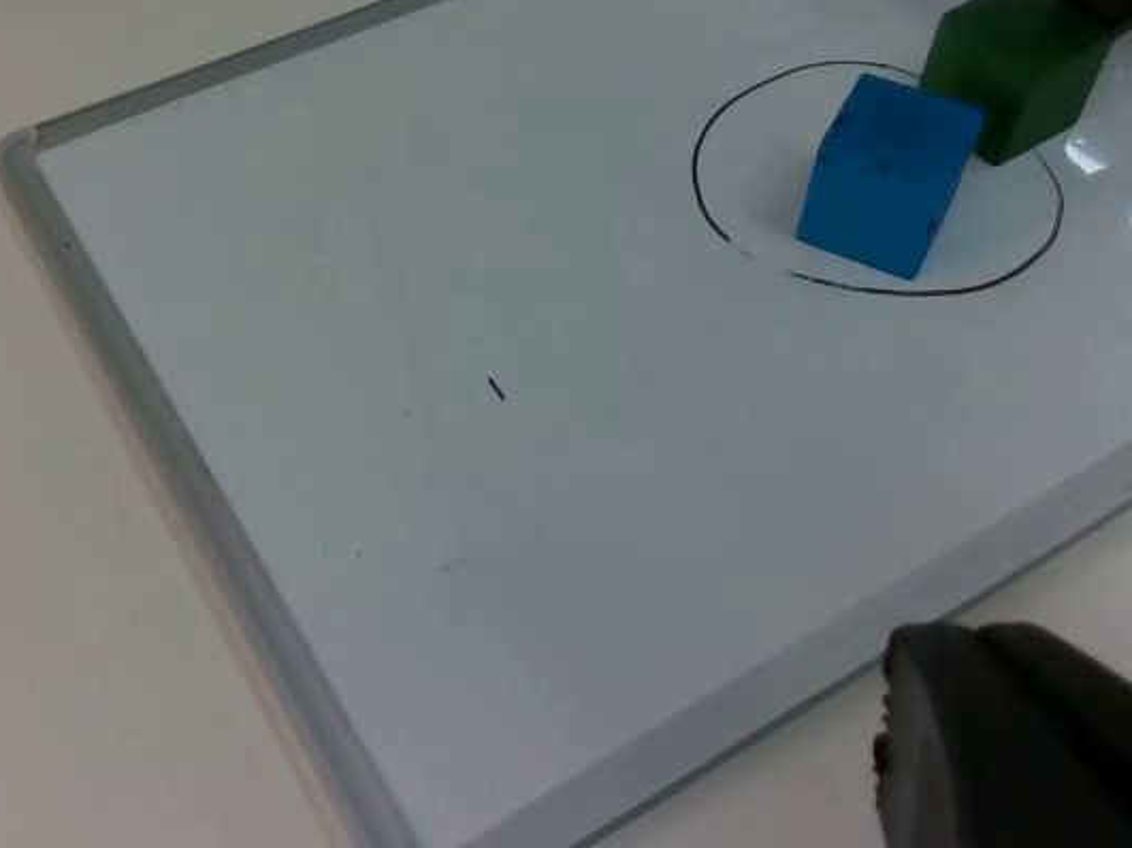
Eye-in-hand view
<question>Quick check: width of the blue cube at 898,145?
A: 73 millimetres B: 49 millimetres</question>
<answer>B</answer>
